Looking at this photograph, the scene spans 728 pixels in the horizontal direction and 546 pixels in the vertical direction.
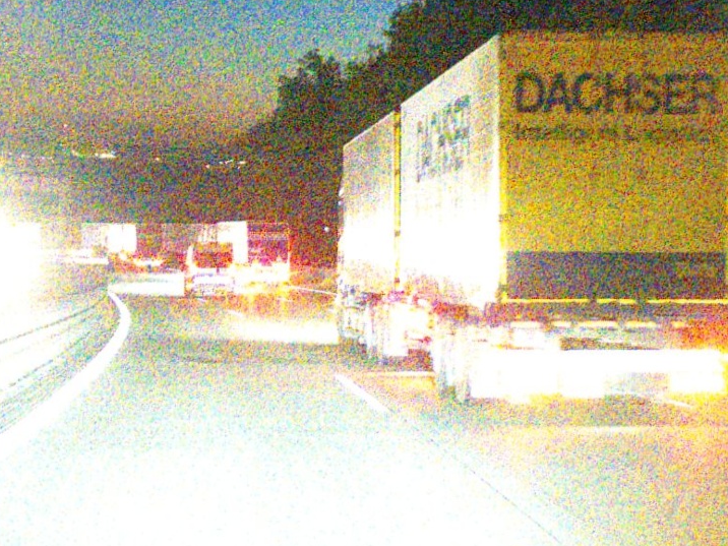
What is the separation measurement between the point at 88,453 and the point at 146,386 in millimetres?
8847

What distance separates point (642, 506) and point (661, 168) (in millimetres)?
5946

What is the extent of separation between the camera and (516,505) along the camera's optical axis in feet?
36.8

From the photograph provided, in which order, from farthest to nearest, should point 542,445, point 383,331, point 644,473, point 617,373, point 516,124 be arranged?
point 383,331, point 617,373, point 516,124, point 542,445, point 644,473

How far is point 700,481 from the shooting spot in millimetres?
12676

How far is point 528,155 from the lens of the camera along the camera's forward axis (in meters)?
16.3

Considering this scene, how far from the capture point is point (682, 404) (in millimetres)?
17635

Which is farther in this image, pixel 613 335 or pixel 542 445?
pixel 613 335

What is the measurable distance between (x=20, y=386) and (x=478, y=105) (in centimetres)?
797

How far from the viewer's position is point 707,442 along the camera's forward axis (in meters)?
15.7

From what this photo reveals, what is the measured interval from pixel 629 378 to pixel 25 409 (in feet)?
23.3

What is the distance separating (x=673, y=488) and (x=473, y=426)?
4.93 m

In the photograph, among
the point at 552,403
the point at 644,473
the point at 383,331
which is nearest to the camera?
the point at 644,473

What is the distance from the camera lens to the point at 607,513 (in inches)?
427

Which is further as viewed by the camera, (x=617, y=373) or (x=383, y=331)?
(x=383, y=331)

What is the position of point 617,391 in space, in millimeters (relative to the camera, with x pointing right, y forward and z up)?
(2514, 16482, -1126)

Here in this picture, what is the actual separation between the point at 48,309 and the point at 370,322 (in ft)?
24.1

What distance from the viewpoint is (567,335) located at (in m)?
16.9

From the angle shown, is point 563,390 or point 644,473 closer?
point 644,473

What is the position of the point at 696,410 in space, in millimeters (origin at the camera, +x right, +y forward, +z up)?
(3822, 19107, -1505)

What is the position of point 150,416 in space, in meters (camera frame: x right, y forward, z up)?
(-2.40, 18.39, -1.54)

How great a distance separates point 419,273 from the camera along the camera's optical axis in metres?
24.7

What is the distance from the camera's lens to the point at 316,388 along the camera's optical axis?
22747 mm
